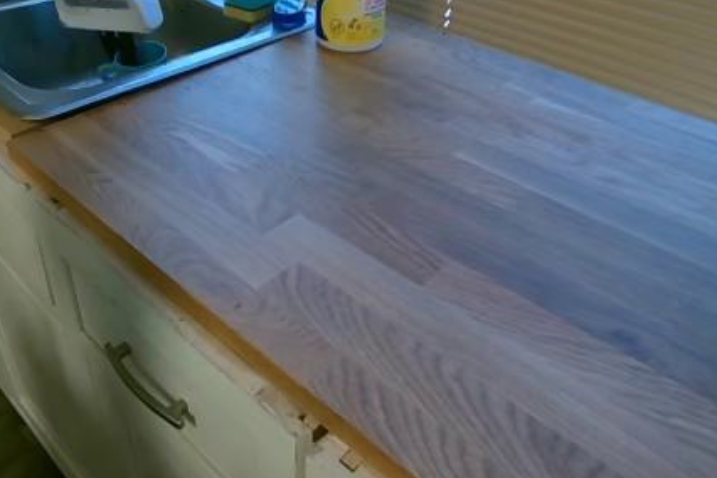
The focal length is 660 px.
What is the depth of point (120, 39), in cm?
105.3
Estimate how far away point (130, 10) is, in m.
0.99
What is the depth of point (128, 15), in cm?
100.1
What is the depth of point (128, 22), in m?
1.01
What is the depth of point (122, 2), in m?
1.00
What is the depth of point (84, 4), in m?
1.04
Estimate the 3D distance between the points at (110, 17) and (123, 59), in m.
0.08
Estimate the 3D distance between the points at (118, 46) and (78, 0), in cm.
9.2
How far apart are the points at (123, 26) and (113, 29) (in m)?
0.04
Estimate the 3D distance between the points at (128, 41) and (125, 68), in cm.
4.9
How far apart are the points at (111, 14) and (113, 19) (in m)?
0.008
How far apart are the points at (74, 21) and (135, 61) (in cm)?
11.5
